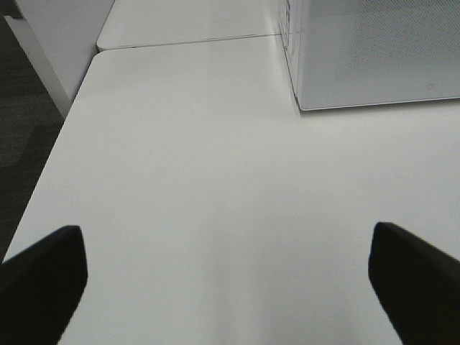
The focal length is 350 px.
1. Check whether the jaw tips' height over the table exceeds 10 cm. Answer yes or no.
Yes
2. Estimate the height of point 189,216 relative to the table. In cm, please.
It's 0.0 cm up.
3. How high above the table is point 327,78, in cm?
It's 7.2 cm up.
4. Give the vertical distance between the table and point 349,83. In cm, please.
It's 5.7 cm up.
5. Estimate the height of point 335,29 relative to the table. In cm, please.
Its height is 13.8 cm.
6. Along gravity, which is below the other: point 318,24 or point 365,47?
It's point 365,47.
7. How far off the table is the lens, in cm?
The camera is at 35.6 cm.
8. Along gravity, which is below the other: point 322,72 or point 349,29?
Point 322,72 is lower.
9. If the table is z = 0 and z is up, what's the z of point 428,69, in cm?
Its height is 6.9 cm.
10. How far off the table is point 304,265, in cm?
Its height is 0.0 cm.
